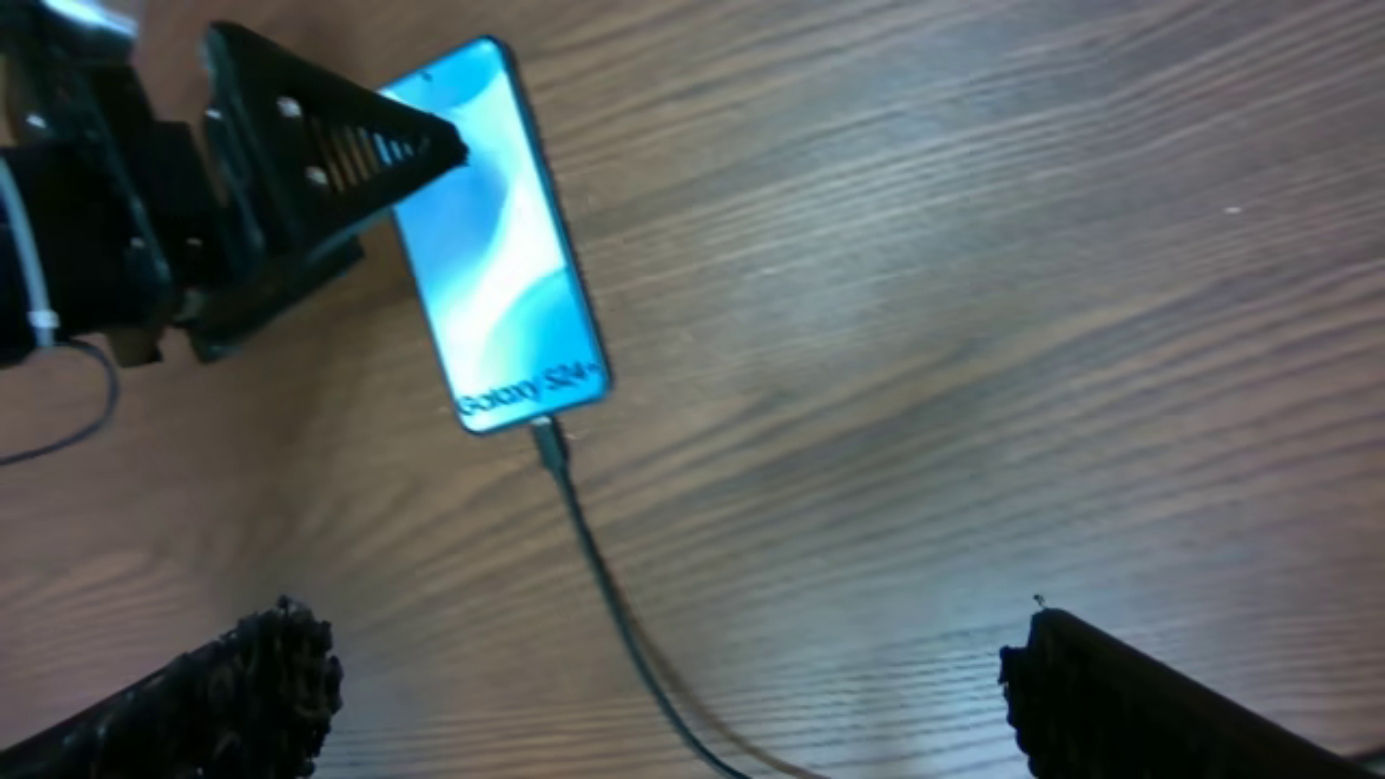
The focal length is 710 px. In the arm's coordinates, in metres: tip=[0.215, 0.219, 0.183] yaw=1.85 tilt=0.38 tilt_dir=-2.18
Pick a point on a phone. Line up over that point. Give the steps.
Phone: at (483, 230)
Spot straight below the gripper: (807, 410)
Error right in the picture ≈ -0.138 m
Error up in the picture ≈ 0.073 m
Picture right, in the arm's axes = (cos(yaw), sin(yaw)) = (cos(1.85), sin(1.85)) = (-0.276, 0.961)
Picture up, in the arm's axes = (-sin(yaw), cos(yaw)) = (-0.961, -0.276)
Move = error right * picture right + error up * picture up = -0.138 * (-0.276, 0.961) + 0.073 * (-0.961, -0.276) = (-0.032, -0.153) m
Goal = tip + move = (0.215, 0.219) + (-0.032, -0.153) = (0.183, 0.066) m
Length of the move = sqrt((-0.032)^2 + (-0.153)^2) = 0.156 m
Already lined up (within 0.02 m)? 0.156 >= 0.02, so no
